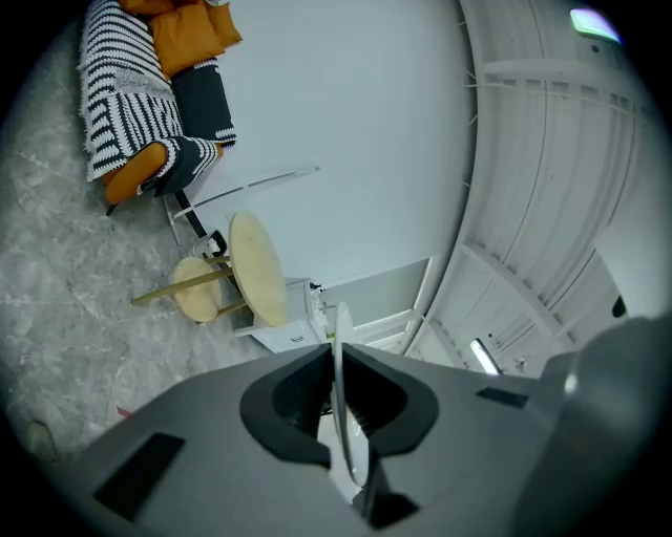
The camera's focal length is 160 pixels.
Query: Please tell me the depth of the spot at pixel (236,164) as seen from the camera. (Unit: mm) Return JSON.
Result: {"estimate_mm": 840}
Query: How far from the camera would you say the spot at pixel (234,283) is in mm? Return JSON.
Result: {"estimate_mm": 1440}
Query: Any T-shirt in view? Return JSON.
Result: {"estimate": false}
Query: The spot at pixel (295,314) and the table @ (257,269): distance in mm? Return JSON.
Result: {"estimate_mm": 798}
